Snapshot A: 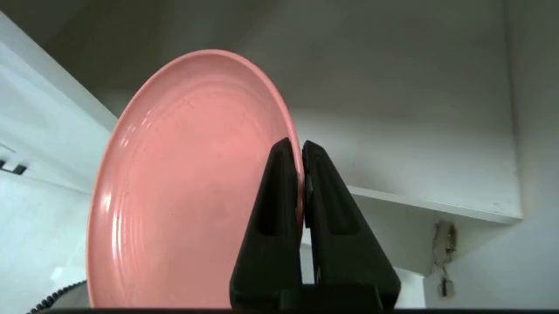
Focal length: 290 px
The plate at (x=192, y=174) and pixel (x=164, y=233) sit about 4.1 cm from each other.
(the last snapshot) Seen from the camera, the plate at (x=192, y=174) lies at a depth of 16.4 cm.
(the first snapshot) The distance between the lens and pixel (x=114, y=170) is 18.5 cm.
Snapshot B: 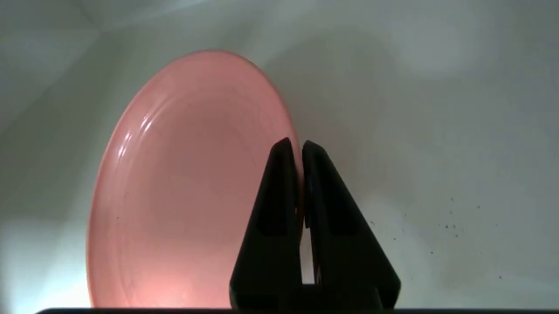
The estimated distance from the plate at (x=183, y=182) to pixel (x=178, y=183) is 0.5 cm.
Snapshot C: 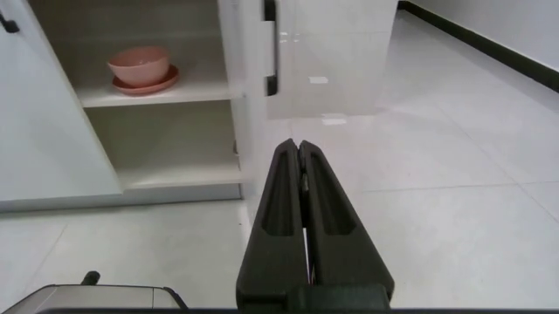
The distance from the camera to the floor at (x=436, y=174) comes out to 104.1 cm.
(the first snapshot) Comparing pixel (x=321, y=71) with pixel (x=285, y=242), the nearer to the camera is pixel (x=285, y=242).
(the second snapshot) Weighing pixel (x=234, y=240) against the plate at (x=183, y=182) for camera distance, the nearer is pixel (x=234, y=240).
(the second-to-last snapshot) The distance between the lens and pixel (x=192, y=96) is 16.4 cm.
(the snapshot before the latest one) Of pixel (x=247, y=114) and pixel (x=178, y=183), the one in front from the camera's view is pixel (x=247, y=114).
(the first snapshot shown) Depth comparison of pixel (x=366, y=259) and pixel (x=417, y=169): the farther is pixel (x=417, y=169).
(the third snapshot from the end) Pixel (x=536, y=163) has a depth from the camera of 20.7 cm.
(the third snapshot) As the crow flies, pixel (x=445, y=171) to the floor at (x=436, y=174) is 4.2 cm.
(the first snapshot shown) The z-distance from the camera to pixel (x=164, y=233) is 17.0 cm.
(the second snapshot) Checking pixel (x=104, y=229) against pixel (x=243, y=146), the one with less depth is pixel (x=243, y=146).
